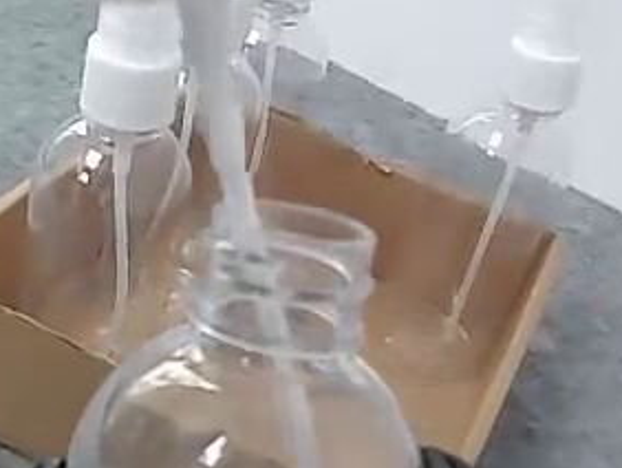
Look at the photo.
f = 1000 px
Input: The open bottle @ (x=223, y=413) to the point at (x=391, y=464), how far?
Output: My estimate is 2.1cm.
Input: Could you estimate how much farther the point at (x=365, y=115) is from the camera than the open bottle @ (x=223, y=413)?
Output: I'd say 37.8cm.
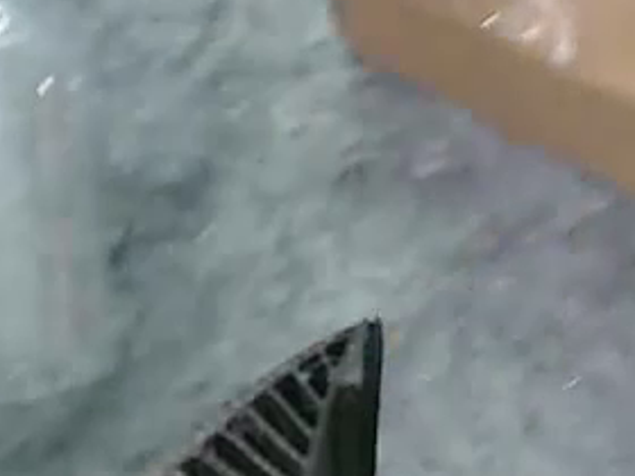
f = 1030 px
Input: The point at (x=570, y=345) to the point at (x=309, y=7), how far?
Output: My estimate is 13.3cm.
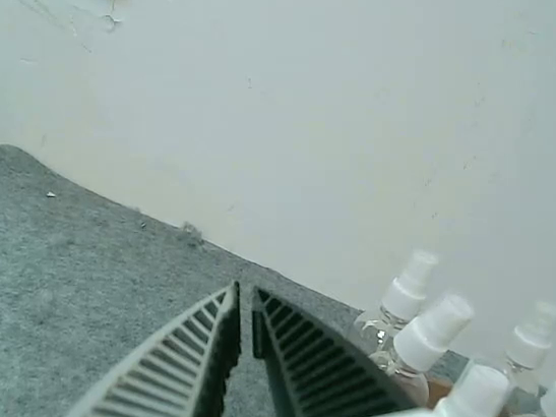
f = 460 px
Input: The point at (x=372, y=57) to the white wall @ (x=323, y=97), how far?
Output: My estimate is 5.6cm.
